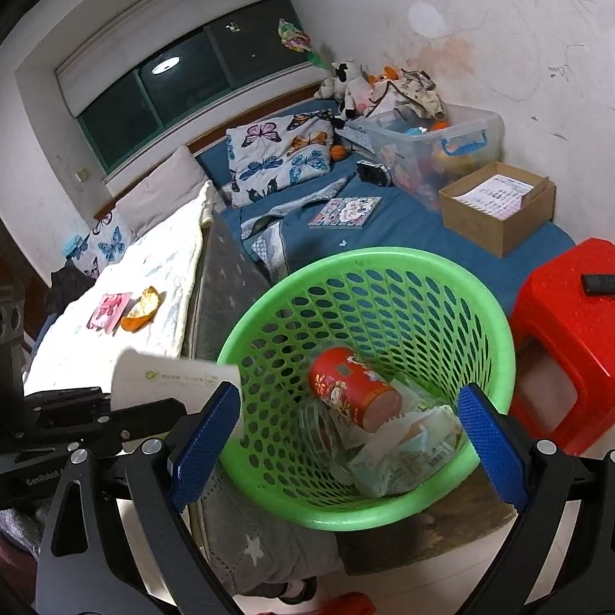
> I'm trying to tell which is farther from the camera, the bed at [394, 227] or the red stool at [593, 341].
the bed
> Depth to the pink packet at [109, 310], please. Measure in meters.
about 0.334 m
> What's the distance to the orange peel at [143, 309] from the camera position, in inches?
about 12.8 in
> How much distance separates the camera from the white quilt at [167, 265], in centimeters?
about 40.4 cm
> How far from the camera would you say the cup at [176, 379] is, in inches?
about 5.7 in
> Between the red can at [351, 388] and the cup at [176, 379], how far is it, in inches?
about 7.7 in
